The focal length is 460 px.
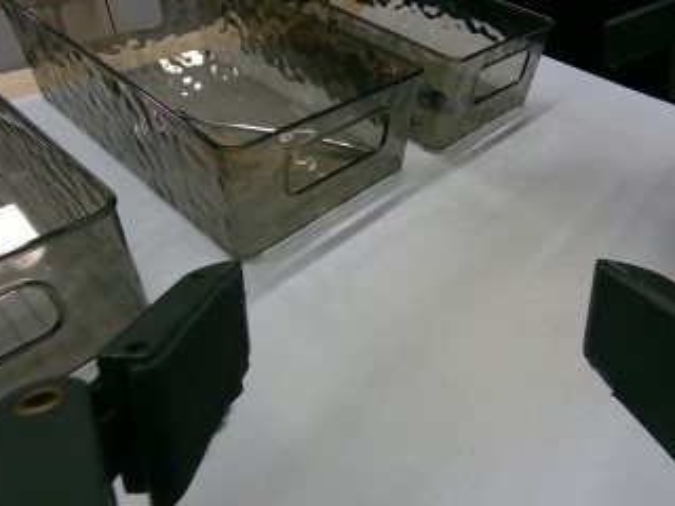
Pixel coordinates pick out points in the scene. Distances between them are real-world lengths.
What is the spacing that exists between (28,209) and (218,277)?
0.833 feet

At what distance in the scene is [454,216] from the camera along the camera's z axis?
1.008 ft

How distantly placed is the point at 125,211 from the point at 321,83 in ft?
0.58

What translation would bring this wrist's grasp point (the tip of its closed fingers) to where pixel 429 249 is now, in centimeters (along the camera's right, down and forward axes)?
(3.7, -1.0, 17.1)

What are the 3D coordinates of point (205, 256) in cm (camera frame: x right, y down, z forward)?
(-7.5, 0.2, 27.1)

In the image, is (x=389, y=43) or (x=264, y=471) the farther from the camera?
(x=389, y=43)

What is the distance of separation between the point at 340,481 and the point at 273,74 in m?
0.33

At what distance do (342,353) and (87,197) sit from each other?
13.4cm

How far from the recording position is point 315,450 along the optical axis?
0.638 ft

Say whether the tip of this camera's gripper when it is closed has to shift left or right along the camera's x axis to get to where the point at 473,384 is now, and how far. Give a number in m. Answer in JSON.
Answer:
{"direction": "right", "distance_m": 0.046}

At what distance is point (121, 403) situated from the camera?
0.224ft

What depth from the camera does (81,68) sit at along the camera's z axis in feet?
0.95

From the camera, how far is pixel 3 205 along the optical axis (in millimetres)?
290

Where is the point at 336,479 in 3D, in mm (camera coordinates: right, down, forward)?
(0, 92, 186)

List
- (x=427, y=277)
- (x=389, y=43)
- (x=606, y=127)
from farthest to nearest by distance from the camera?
(x=606, y=127) > (x=389, y=43) > (x=427, y=277)

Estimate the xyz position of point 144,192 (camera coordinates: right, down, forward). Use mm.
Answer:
(-123, -39, 306)

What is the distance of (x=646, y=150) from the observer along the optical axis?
384 mm

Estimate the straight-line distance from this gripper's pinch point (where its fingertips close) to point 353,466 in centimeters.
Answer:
11.4

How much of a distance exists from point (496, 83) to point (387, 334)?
9.74 inches

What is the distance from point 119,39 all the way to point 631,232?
43.6 cm

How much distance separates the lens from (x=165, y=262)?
26.6cm

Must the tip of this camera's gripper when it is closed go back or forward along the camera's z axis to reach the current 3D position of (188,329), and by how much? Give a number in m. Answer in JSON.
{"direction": "back", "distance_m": 0.037}

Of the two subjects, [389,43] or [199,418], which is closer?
[199,418]

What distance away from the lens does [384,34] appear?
33.6 cm

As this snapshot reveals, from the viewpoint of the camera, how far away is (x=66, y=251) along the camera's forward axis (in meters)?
0.18

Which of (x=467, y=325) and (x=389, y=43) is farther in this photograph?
(x=389, y=43)

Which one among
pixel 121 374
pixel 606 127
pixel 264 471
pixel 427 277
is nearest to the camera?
pixel 121 374
